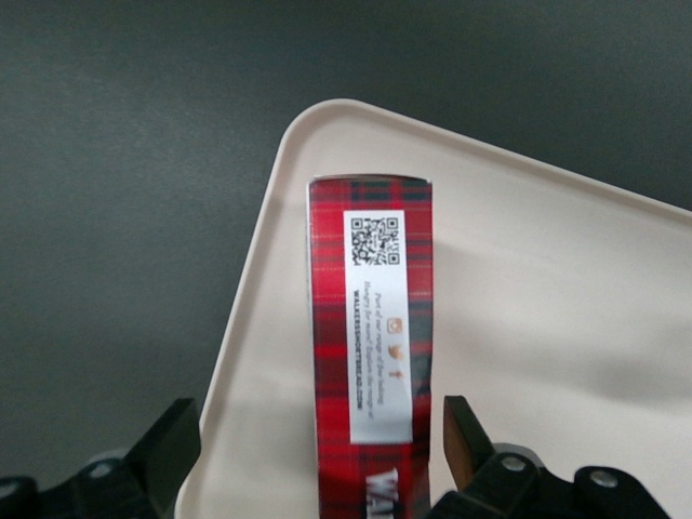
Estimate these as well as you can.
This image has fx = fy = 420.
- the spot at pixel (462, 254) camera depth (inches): 9.4
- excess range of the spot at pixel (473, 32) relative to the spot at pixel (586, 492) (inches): 5.5
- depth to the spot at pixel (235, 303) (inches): 8.9
